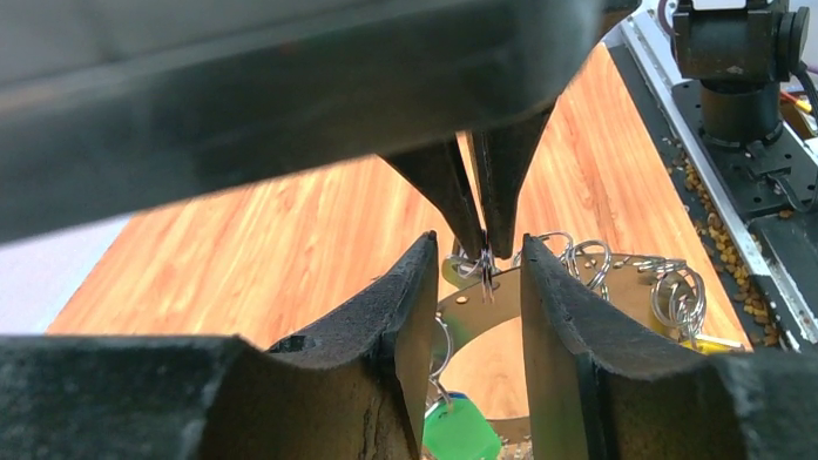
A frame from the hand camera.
The gap between the jaw tips and the black base rail at (789, 178) is about 349 mm.
